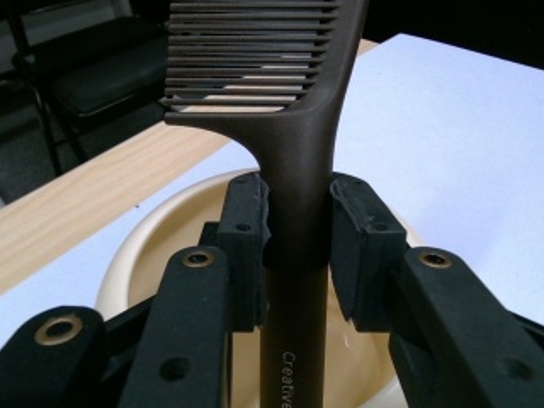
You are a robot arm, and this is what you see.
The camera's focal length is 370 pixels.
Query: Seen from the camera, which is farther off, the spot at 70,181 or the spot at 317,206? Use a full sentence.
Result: Measured from the camera, the farther of the spot at 70,181 and the spot at 317,206 is the spot at 70,181.
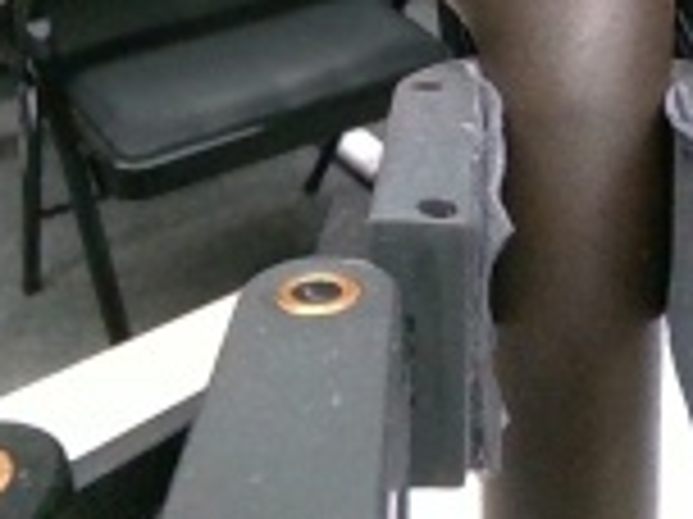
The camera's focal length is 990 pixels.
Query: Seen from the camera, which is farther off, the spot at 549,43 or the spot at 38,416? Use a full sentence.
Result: Measured from the camera, the farther of the spot at 549,43 and the spot at 38,416 is the spot at 38,416.
